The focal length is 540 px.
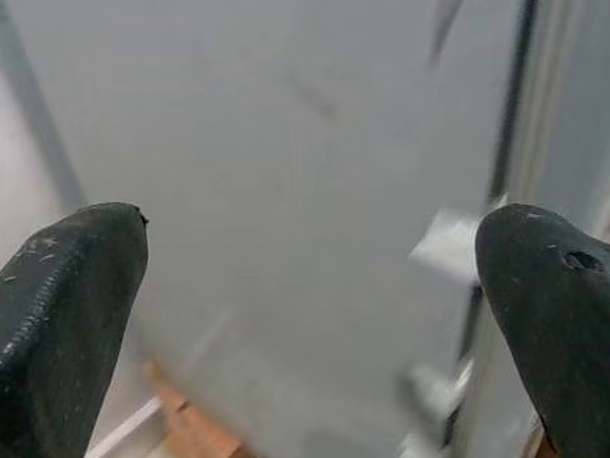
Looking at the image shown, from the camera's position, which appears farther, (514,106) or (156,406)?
(156,406)

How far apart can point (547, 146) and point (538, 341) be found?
152 millimetres

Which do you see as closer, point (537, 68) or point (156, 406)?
point (537, 68)

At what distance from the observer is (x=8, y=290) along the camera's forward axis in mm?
65

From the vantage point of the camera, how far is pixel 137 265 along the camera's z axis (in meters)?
0.097

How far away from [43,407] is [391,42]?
0.200m

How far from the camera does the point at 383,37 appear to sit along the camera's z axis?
0.736 ft

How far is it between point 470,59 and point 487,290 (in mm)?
129

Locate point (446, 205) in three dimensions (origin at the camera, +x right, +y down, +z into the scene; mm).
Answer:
(65, -11, 252)

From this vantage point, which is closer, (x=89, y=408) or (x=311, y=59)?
(x=89, y=408)

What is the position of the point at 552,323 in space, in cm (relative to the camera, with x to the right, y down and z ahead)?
(3.5, 1.3, 7.9)

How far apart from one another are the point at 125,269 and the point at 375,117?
0.611 feet

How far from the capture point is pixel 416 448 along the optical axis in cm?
39.6

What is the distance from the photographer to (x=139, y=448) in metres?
0.891

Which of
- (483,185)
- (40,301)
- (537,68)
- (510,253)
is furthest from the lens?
(483,185)

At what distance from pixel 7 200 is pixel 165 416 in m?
0.412

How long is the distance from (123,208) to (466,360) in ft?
0.842

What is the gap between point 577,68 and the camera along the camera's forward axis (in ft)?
0.629

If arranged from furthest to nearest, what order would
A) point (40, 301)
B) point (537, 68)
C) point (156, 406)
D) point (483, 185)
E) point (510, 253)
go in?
point (156, 406) → point (483, 185) → point (537, 68) → point (510, 253) → point (40, 301)

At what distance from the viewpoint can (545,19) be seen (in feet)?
0.583

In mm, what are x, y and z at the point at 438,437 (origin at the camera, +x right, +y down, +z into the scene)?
(89, 140, 371)

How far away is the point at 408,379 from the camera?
352mm

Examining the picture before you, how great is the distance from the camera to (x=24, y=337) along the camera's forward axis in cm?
6.0
